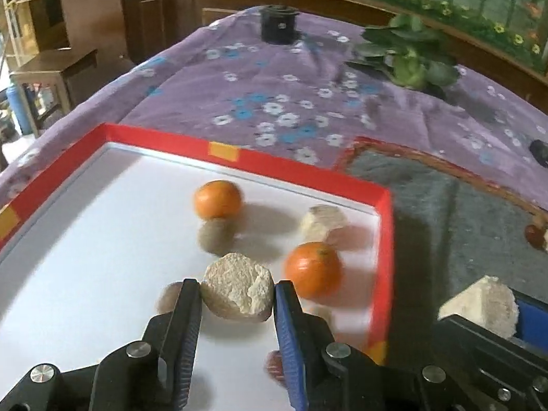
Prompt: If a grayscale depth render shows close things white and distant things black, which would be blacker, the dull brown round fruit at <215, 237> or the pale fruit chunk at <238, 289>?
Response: the dull brown round fruit

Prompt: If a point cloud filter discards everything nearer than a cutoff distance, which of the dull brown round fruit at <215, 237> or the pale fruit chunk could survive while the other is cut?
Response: the dull brown round fruit

